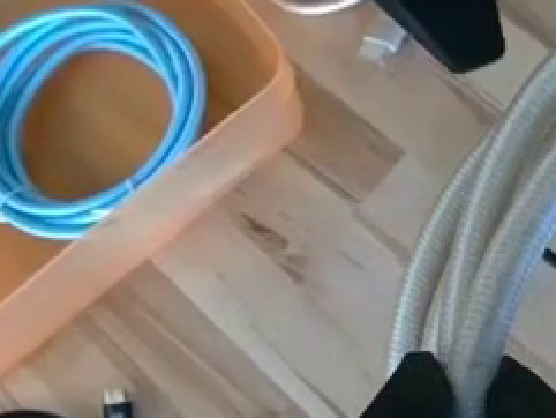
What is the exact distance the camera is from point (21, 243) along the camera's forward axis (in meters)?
0.449

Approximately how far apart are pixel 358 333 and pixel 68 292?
0.148 meters

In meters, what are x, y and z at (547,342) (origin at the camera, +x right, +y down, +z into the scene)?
(0.129, 0.064, 0.339)

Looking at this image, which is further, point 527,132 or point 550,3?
point 550,3

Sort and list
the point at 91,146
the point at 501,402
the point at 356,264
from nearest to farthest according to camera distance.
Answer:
the point at 501,402 → the point at 356,264 → the point at 91,146

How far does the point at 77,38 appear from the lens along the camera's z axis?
0.450m

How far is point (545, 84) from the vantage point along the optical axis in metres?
0.097

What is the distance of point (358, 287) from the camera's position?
378 millimetres

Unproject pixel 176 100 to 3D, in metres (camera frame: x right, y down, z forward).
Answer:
(-0.052, -0.057, 0.420)

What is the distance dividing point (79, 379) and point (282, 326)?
0.115 meters

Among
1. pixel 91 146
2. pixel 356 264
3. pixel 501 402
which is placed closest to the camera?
pixel 501 402

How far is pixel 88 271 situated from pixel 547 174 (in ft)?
1.070

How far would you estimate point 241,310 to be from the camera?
395 mm

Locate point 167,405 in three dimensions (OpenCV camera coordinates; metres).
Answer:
(-0.056, 0.102, 0.393)

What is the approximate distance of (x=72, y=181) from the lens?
448 millimetres

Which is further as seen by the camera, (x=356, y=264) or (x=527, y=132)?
(x=356, y=264)

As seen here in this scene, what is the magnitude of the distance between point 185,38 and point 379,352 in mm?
201

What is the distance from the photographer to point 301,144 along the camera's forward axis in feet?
1.350

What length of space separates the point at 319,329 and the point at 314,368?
0.020 metres

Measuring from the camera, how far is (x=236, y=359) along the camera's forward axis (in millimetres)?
388

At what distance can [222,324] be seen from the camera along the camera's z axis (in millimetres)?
396

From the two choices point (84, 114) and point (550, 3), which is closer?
point (550, 3)

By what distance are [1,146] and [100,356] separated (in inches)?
5.12
